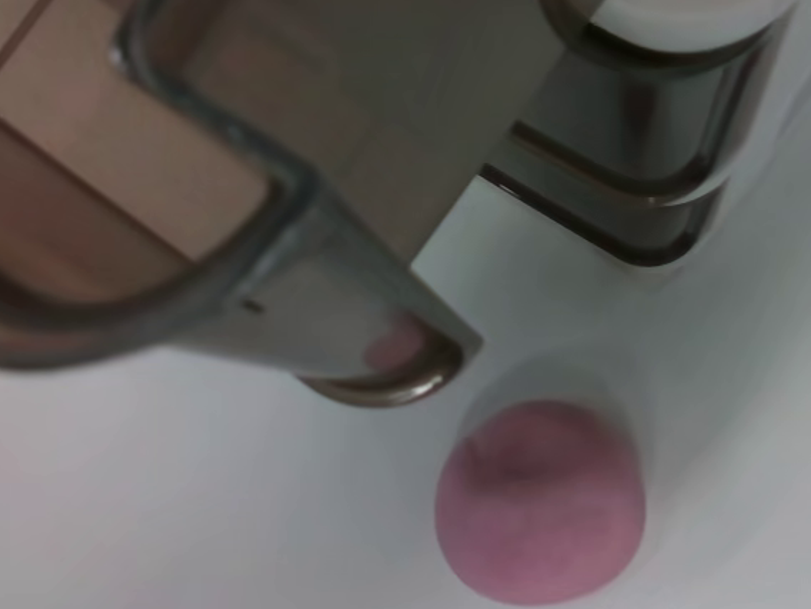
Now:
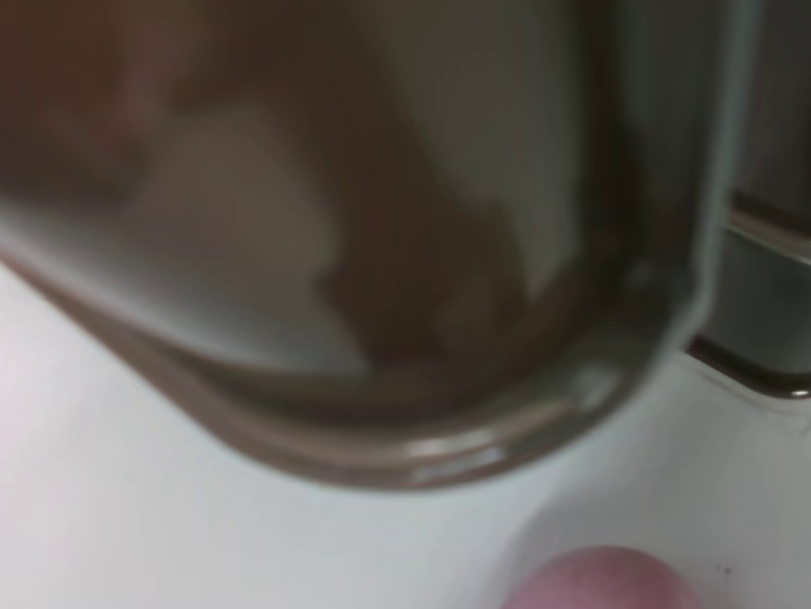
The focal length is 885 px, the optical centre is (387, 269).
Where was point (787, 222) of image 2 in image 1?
[615, 179]
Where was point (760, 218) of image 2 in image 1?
[600, 175]
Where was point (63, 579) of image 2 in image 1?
[122, 409]
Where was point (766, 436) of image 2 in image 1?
[633, 291]
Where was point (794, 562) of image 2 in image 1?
[648, 377]
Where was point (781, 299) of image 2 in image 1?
[628, 211]
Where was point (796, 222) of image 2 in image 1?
[620, 180]
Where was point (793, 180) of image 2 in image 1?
[613, 160]
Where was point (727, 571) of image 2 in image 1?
[602, 385]
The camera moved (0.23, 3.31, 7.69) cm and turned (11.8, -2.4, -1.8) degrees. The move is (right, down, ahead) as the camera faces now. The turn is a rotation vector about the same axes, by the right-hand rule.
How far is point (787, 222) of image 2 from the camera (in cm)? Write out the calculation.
Same point in image 1: (615, 179)
Lens distortion: small
Corrected for the turn = (615, 179) rotated by (-11.8, 2.4, 1.8) degrees = (655, 370)
Disparity in y = 370 - 222 = 148 px
Pixels from centre = 370 - 269 = 101 px
Depth = (focal length * move down - pixels from centre * move ahead) / disparity = (885 * 3.31 - 101 * 7.69) / 148 = (2929.35 - 776.69) / 148 = 2152.66 / 148 = 14.5 cm
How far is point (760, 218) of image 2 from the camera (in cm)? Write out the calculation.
Same point in image 1: (600, 175)
Lens distortion: small
Corrected for the turn = (600, 175) rotated by (-11.8, 2.4, 1.8) degrees = (640, 365)
Disparity in y = 365 - 218 = 147 px
Pixels from centre = 365 - 269 = 96 px
Depth = (focal length * move down - pixels from centre * move ahead) / disparity = (885 * 3.31 - 96 * 7.69) / 147 = (2929.35 - 738.24) / 147 = 2191.11 / 147 = 14.9 cm
